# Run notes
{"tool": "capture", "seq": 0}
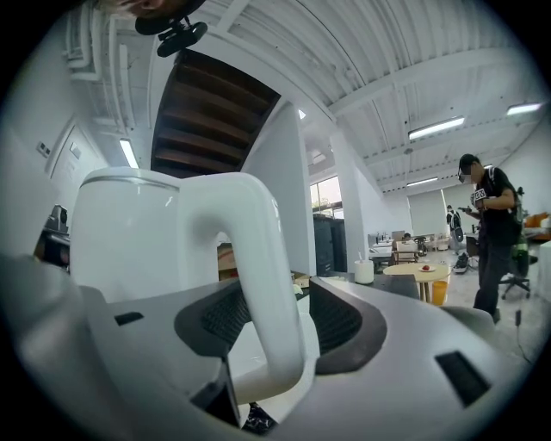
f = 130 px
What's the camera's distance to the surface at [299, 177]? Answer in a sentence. The depth of the surface at [299, 177] is 1.18 meters.
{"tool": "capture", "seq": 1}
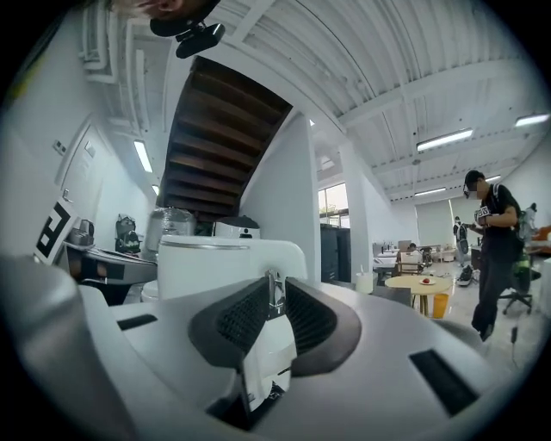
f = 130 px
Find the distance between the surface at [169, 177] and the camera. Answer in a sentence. The camera is separated from the surface at [169, 177] by 1.56 meters.
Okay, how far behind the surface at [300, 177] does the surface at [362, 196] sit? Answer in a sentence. How much farther the surface at [362, 196] is than the surface at [300, 177] from the camera: 0.29 meters.
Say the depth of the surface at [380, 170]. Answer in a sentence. In camera coordinates, the surface at [380, 170] has a depth of 2.79 meters.
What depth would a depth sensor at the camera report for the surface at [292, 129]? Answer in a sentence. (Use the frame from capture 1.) The camera depth at the surface at [292, 129] is 1.59 meters.
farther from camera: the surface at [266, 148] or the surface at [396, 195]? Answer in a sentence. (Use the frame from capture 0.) Between the surface at [266, 148] and the surface at [396, 195], the greater distance from the camera belongs to the surface at [396, 195].
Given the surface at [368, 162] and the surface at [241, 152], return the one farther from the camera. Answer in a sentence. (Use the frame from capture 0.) Comparing the surface at [241, 152] and the surface at [368, 162], the more distant object is the surface at [368, 162].
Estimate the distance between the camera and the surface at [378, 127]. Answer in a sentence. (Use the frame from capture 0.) The depth of the surface at [378, 127] is 1.85 meters.
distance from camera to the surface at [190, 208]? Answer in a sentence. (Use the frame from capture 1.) The range from the camera to the surface at [190, 208] is 2.02 meters.
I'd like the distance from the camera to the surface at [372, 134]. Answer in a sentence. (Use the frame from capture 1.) The surface at [372, 134] has a depth from the camera of 1.88 meters.
